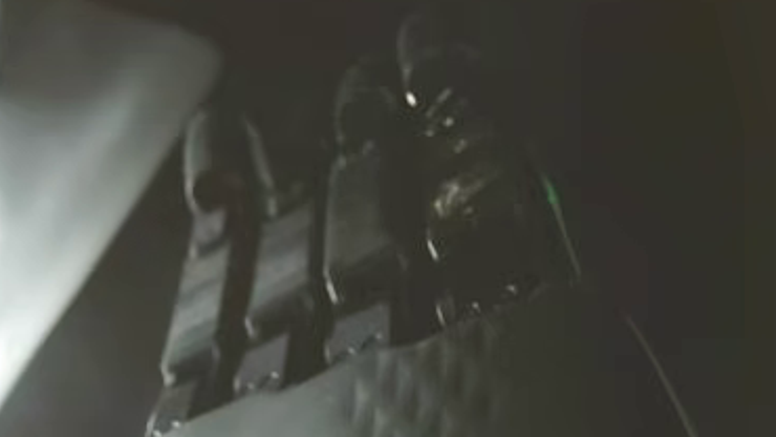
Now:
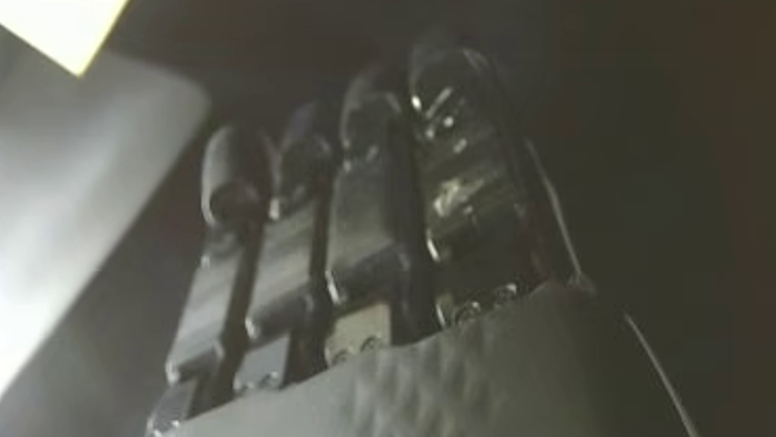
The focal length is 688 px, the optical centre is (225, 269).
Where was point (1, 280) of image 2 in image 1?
[23, 245]
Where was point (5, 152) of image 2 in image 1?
[21, 119]
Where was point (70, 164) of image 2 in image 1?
[85, 129]
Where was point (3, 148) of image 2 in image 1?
[20, 113]
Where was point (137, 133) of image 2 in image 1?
[149, 95]
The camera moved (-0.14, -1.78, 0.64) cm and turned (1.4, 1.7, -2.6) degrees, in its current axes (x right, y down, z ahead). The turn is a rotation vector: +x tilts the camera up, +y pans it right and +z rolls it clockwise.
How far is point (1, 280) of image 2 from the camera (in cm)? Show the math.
Same point in image 1: (23, 245)
Lens distortion: small
Corrected for the turn = (23, 245) rotated by (-1.4, -1.7, 2.6) degrees = (2, 252)
Shift in y = 252 - 280 = -28 px
Pixels from centre = 252 - 269 = -17 px
Depth = (focal length × move down - pixels from centre × move ahead) / shift = (688 × (-1.78) - (-17) × 0.64) / (-28) = (-1224.64 - (-10.88)) / (-28) = -1213.76 / (-28) = 43.3 cm
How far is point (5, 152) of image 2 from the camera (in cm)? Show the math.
Same point in image 1: (21, 119)
Lens distortion: small
Corrected for the turn = (21, 119) rotated by (-1.4, -1.7, 2.6) degrees = (6, 126)
Shift in y = 126 - 152 = -26 px
Pixels from centre = 126 - 269 = -143 px
Depth = (focal length × move down - pixels from centre × move ahead) / shift = (688 × (-1.78) - (-143) × 0.64) / (-26) = (-1224.64 - (-91.52)) / (-26) = -1133.12 / (-26) = 43.6 cm
